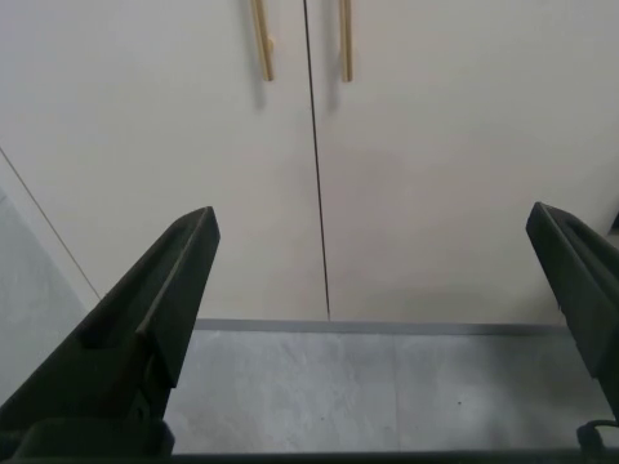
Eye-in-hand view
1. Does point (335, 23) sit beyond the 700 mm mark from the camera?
No.
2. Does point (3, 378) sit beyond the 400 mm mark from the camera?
Yes.
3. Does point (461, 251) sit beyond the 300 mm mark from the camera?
Yes.
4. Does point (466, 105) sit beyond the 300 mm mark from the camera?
Yes.
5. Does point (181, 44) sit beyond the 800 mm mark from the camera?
No.
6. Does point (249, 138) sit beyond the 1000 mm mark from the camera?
No.
